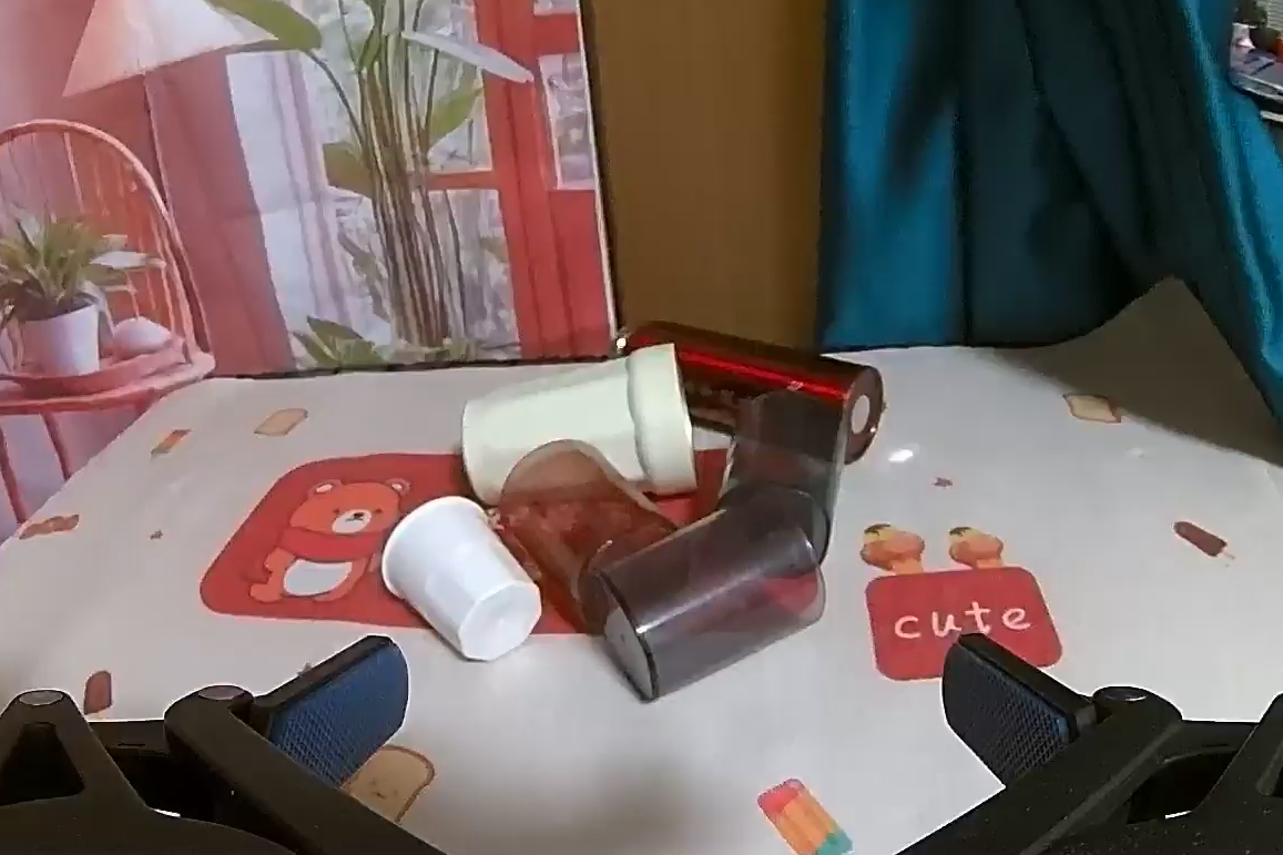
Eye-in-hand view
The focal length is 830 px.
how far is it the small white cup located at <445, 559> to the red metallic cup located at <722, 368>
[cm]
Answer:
About 23.6 cm apart.
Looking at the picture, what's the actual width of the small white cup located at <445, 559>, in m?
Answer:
0.054 m, roughly.
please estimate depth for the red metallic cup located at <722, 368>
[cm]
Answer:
The red metallic cup located at <722, 368> sits about 54.0 cm away.
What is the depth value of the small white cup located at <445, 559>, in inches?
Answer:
Its depth is about 15.0 in.
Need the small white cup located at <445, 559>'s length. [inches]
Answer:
I'd put the small white cup located at <445, 559> at 3.3 in.
